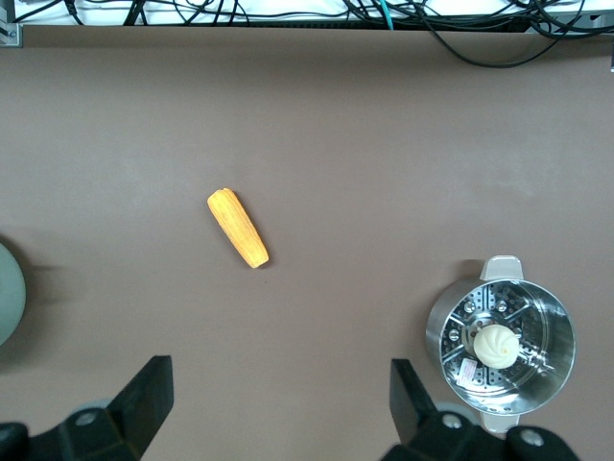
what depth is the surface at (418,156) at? 69.8 centimeters from the camera.
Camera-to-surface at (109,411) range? Roughly 11.4 centimeters.
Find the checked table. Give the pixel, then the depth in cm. I don't see any checked table in this image.
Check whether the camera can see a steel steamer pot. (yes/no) Yes.
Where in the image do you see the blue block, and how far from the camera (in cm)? The camera can't see the blue block from here.
